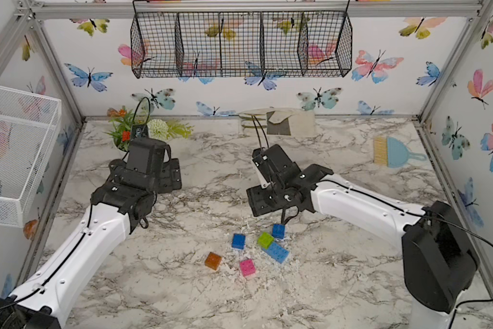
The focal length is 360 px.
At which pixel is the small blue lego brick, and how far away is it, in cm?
(238, 241), 93.3 cm
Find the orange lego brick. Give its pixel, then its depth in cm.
(213, 260), 90.0 cm
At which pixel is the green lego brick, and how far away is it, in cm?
(265, 239), 91.8 cm
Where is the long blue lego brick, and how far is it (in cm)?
(276, 251), 92.1 cm
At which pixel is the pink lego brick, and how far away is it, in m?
(247, 266), 0.889 m
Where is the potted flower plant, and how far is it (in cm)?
(123, 121), 98.3 cm
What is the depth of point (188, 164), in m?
1.12
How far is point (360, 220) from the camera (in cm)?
56.7
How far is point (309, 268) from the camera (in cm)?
90.7
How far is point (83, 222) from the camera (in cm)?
52.8
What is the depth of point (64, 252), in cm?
48.3
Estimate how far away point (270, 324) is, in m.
0.82
